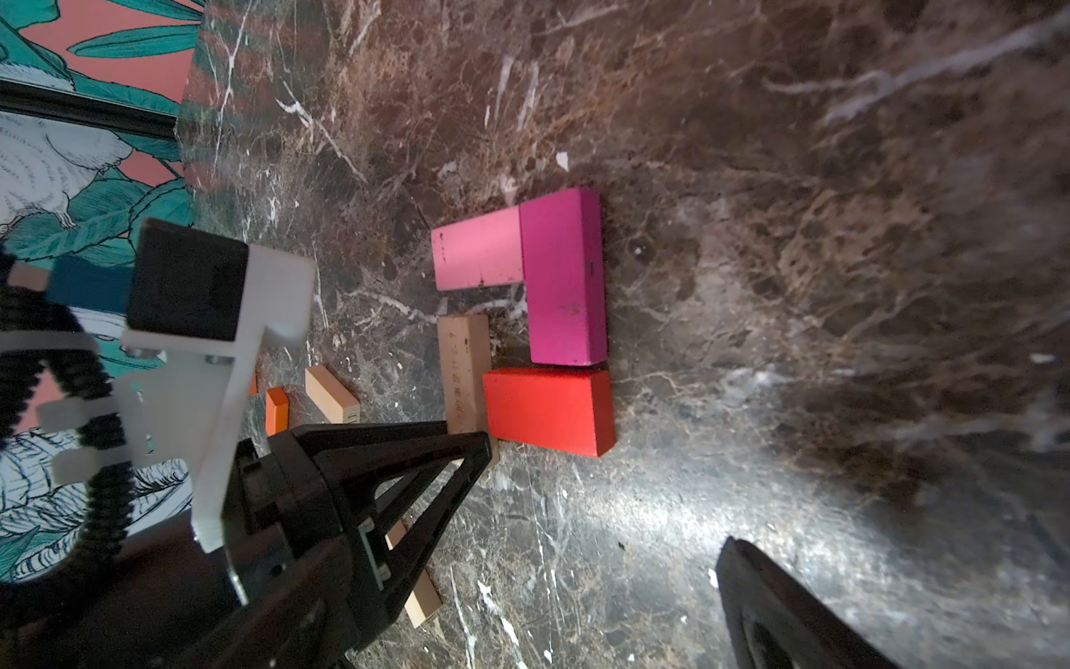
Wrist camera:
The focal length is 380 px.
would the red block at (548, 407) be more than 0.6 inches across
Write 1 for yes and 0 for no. 1
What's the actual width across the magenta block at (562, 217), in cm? 3.1 centimetres
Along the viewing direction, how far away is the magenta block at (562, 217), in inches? 5.4 inches
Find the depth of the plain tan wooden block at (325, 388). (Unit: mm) 315 millimetres
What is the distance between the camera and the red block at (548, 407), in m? 0.155 metres
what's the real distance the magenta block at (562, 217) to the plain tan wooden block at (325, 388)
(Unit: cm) 26.7 centimetres
